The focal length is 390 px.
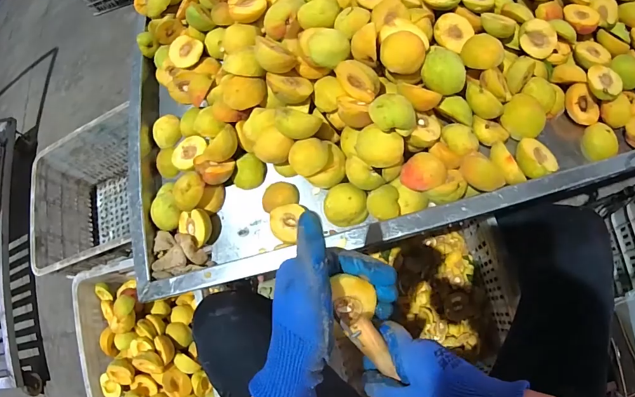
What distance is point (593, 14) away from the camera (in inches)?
19.04

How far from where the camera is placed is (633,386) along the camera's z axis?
1.839 feet

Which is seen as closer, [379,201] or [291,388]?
[291,388]

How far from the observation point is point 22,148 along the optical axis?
1.299m

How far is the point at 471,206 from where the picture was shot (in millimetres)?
472

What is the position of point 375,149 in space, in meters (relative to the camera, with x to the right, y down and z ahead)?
(0.073, -0.062, 0.492)

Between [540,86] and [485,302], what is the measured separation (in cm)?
48.2

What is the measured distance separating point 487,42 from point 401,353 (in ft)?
1.403

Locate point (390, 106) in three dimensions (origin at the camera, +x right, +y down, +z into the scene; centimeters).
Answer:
(8.9, -11.4, 46.6)

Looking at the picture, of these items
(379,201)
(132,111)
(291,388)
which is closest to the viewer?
(291,388)

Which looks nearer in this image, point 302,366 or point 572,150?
point 302,366

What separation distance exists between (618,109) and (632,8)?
0.325 meters

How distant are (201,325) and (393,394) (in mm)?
264

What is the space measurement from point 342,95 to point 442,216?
0.697 ft

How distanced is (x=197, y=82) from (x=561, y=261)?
600mm

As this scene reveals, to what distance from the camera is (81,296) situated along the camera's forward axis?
2.596ft

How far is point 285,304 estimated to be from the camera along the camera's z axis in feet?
0.957

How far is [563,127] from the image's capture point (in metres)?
0.546

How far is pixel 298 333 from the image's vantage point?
28.5cm

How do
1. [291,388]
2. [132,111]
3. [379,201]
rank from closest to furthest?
[291,388]
[379,201]
[132,111]

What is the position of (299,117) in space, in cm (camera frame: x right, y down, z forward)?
(-2.4, -10.2, 48.7)

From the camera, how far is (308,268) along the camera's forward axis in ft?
0.937

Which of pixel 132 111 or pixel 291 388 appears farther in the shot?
pixel 132 111
